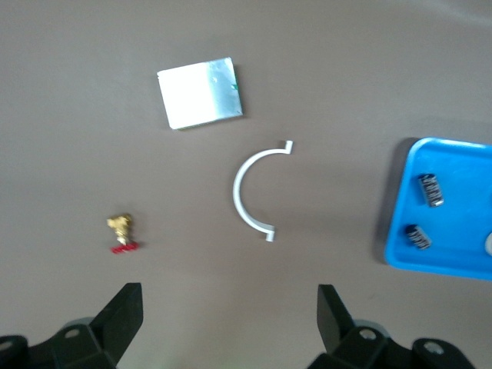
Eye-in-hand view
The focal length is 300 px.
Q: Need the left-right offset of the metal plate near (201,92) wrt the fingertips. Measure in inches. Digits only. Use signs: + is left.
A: +2.9
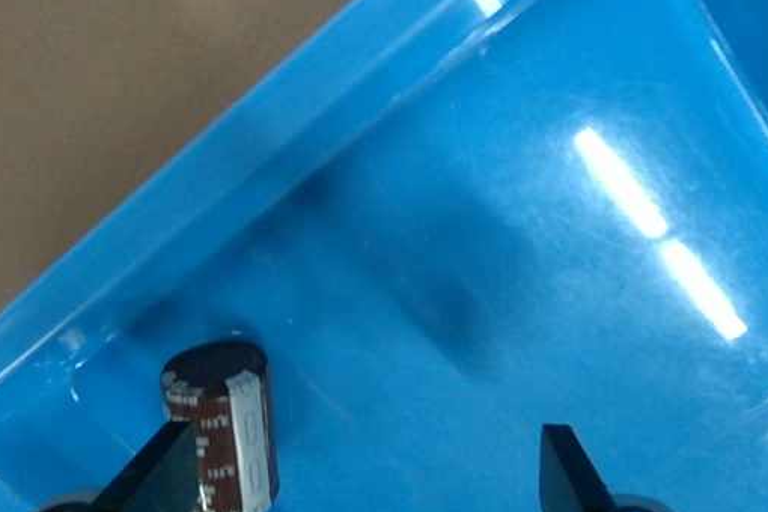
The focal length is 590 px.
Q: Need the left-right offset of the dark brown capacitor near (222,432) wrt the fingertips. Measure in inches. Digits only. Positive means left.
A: +1.5
